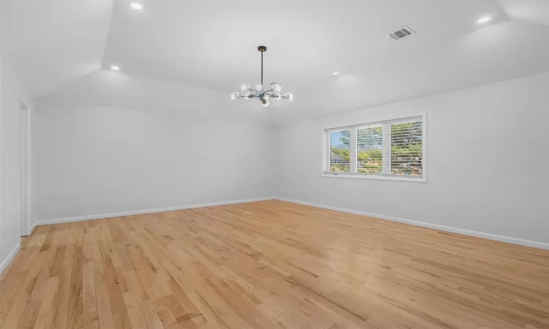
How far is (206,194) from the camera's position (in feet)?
23.2

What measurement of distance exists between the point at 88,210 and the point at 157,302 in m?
4.40

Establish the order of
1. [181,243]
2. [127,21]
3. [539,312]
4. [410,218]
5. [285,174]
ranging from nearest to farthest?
[539,312]
[127,21]
[181,243]
[410,218]
[285,174]

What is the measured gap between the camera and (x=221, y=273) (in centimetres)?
280

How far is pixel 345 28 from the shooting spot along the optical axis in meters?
3.38

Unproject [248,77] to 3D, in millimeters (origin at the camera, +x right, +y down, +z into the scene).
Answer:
(-517, -1740, 5234)

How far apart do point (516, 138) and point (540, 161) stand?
16.7 inches

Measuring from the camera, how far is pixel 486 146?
4125 millimetres

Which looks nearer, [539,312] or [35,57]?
[539,312]

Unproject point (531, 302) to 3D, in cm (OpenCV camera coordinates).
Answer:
(214, 114, 218)

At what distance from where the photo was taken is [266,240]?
13.1 feet

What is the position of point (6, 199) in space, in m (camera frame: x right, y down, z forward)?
(-3.13, 0.41, 3.08)

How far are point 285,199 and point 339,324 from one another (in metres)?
6.22

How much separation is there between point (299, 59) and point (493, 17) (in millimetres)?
2509

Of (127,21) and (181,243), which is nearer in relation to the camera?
(127,21)

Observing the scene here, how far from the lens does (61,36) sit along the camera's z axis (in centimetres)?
304

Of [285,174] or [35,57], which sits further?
[285,174]

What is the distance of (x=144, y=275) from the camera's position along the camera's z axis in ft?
8.86

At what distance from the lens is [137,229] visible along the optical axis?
15.1 feet

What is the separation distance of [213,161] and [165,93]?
7.28ft

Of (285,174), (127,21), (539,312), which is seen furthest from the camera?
(285,174)

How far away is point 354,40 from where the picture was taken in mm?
3697

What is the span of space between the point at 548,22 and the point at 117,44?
5305 mm
